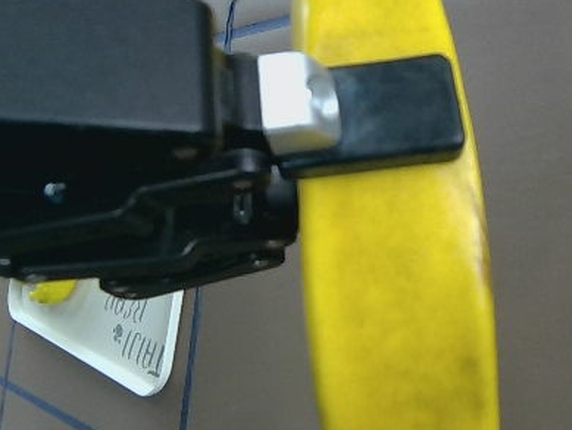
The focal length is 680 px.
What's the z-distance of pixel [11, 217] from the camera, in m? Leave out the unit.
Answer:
0.127
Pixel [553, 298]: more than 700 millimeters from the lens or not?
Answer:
No
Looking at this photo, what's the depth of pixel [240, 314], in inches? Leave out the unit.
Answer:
22.2
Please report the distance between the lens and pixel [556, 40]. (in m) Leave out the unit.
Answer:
0.376
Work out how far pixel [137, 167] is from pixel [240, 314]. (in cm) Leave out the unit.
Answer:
45.8
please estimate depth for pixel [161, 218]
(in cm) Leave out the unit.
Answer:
13.8
